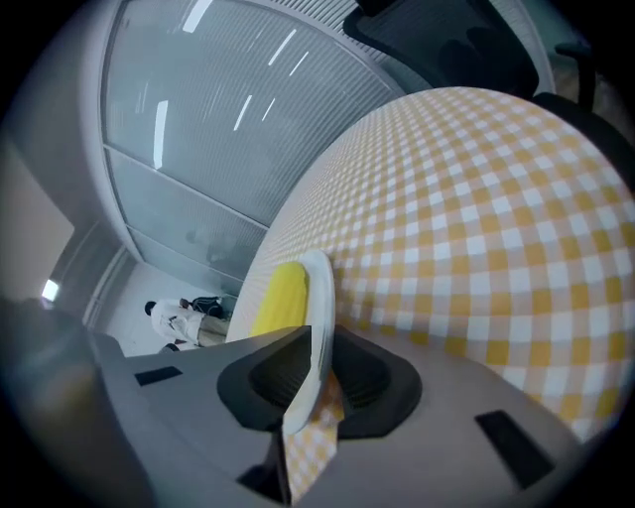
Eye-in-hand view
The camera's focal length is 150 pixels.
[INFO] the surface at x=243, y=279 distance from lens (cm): 173.0
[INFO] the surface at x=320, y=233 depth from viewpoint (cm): 21.8
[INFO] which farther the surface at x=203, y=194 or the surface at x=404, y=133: surface at x=203, y=194
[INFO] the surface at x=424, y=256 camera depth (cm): 8.1
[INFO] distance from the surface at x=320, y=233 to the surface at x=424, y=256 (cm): 15.4
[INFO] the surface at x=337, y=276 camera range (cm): 14.4
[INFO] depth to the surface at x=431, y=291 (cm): 6.9
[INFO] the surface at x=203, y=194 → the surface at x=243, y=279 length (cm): 117.2
